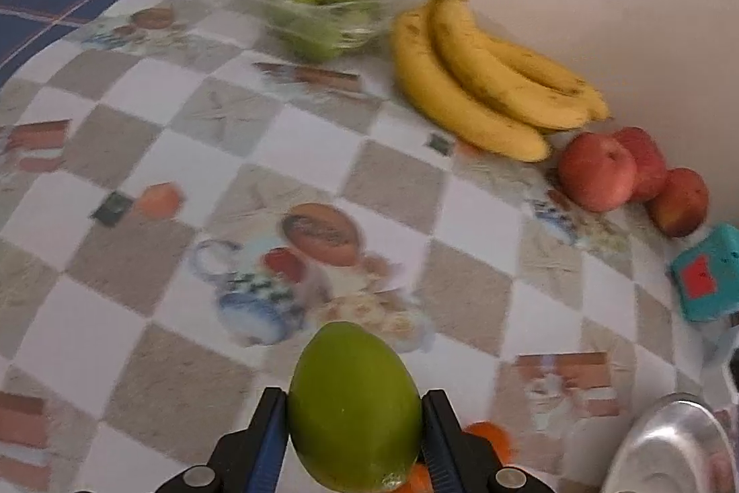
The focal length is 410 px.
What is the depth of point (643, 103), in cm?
33.4
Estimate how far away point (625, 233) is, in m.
0.335
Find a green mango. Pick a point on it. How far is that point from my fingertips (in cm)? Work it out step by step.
Where the fingertips would meet: at (348, 397), depth ~ 13.1 cm
Green mango: at (354, 409), depth ~ 10.2 cm
Forward = object depth - fingertip depth = 10.2 - 13.1 = -2.9 cm
Right of the fingertips ~ 0.2 cm
Down from the fingertips ~ -0.5 cm
Straight-line distance = sqrt(forward**2 + right**2 + down**2) = sqrt((-2.9)**2 + 0.2**2 + (-0.5)**2) = 2.9 cm
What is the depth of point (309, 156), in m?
0.271
